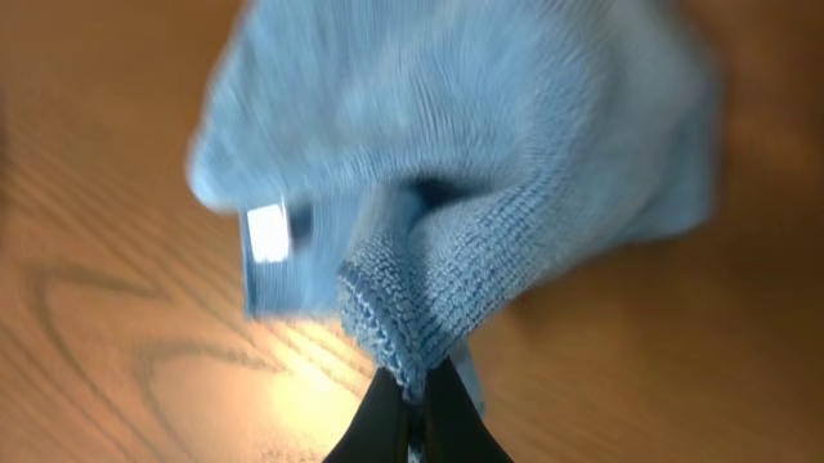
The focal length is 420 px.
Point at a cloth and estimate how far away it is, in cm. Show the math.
Pixel: (473, 135)
Opposite edges: (204, 203), (711, 203)
Size in the image = 711 − 204 = 507 px
Actual size ≈ 24.2 cm
Distance from the camera = focal length × actual size ÷ size in the image = 420 × 24.2 ÷ 507 = 20.0 cm
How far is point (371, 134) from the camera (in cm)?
20.2
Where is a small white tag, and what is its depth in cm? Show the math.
Pixel: (267, 220)
Opposite edges: (265, 207), (273, 262)
Size in the image = √((273 − 265)² + (262 − 207)²) = 56 px
Actual size ≈ 2.9 cm
Distance from the camera = focal length × actual size ÷ size in the image = 420 × 2.9 ÷ 56 = 21.8 cm
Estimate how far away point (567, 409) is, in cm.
17.7
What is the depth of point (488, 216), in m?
0.12
